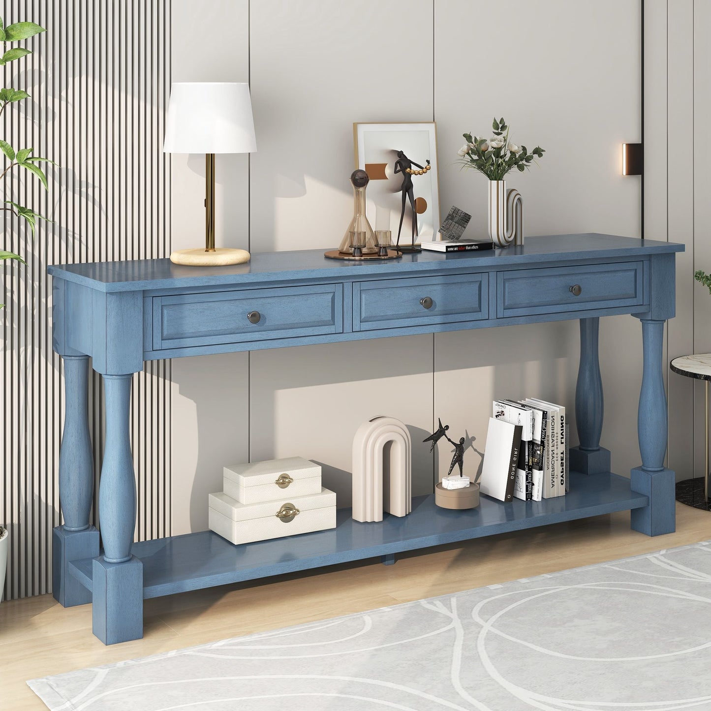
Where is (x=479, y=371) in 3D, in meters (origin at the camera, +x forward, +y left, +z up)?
(3.56, -0.43, -0.06)

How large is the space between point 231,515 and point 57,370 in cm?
64

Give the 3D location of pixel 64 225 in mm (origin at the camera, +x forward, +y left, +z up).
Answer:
(2855, 807, 360)

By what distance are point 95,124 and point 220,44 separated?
0.44 meters

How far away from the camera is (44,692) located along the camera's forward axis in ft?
7.64

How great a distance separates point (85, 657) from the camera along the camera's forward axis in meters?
2.53

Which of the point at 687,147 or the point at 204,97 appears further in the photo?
the point at 687,147

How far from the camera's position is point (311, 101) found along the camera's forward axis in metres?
3.16

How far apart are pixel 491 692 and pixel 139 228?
159 cm

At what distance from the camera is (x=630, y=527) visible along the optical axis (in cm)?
352

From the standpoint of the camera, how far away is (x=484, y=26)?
3414 mm

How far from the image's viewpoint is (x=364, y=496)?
3.10m

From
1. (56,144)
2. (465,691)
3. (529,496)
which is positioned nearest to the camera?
(465,691)

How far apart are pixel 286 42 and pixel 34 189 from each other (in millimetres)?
875

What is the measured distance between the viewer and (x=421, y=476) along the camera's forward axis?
3488 millimetres

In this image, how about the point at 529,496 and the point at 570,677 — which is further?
the point at 529,496

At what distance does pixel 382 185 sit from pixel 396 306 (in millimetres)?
556

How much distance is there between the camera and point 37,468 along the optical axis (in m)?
2.90

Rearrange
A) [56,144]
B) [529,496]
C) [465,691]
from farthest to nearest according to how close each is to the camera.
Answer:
1. [529,496]
2. [56,144]
3. [465,691]

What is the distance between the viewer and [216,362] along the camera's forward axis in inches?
122

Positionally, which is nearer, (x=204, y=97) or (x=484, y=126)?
(x=204, y=97)

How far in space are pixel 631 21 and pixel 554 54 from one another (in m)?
0.36

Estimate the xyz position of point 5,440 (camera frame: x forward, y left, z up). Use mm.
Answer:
(2848, 967, -234)
